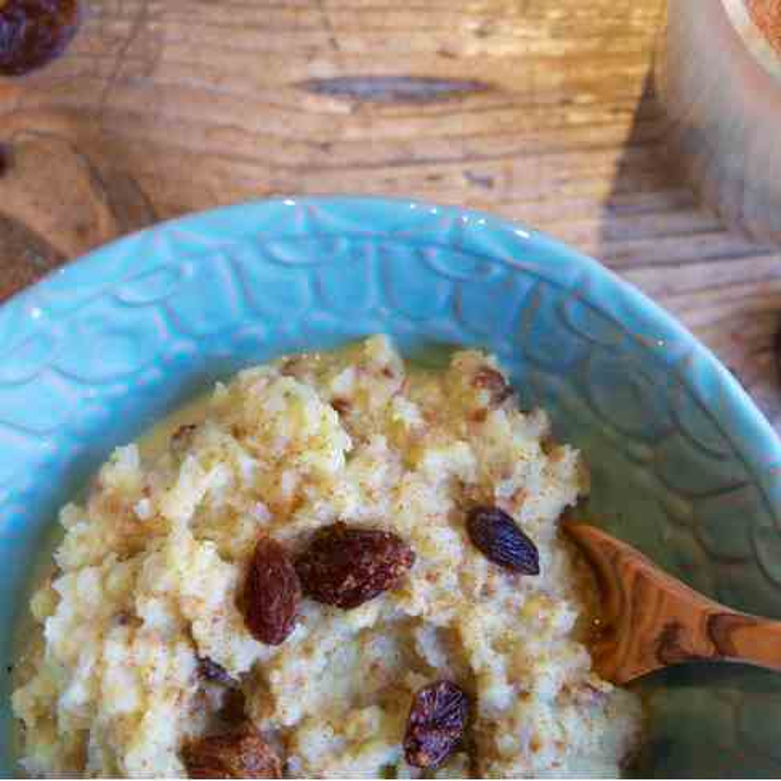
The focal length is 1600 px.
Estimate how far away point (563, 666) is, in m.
0.312
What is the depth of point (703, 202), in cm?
37.5
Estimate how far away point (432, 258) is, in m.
0.332
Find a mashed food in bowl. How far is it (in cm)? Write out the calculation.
Location: (326, 592)
Edges: (37, 626), (576, 558)
Size in the image = √((576 − 37)² + (626 − 558)²) = 543 px
Physical size ≈ 10.5 cm
Depth = focal length × physical size ÷ size in the image = 1600 × 10.5 ÷ 543 = 30.9 cm
